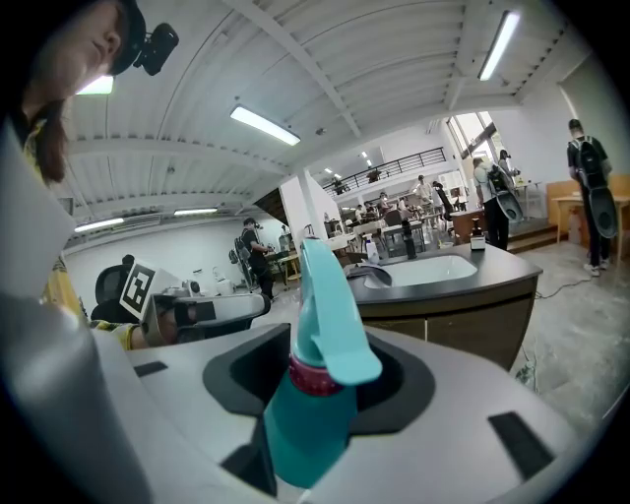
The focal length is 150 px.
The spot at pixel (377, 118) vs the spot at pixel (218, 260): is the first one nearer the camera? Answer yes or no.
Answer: yes
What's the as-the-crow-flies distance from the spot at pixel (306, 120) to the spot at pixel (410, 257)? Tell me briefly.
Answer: Straight line: 2.59 m.
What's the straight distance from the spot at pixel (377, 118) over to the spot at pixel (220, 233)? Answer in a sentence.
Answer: The distance is about 5.48 m.
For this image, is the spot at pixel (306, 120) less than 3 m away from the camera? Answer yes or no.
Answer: yes
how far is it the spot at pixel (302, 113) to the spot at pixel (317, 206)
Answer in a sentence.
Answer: My estimate is 2.01 m.
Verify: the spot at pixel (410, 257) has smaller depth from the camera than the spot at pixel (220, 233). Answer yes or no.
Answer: yes
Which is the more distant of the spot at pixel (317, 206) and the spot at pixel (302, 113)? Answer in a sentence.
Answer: The more distant is the spot at pixel (317, 206).
